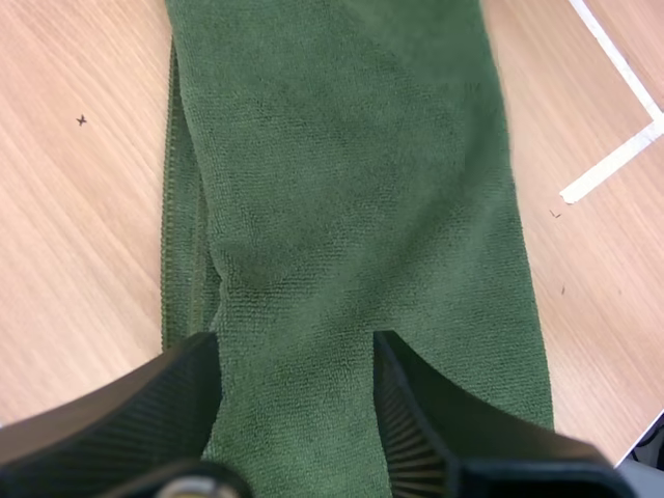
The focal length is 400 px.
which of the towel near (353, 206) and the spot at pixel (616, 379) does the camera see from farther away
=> The spot at pixel (616, 379)
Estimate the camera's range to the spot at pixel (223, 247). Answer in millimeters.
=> About 197 mm
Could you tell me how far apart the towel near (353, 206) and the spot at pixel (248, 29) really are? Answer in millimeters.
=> About 115 mm
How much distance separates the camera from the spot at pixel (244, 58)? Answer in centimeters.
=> About 21.7 cm
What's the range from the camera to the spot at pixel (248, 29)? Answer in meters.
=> About 0.222 m
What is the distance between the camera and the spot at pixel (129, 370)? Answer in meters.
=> About 0.189 m
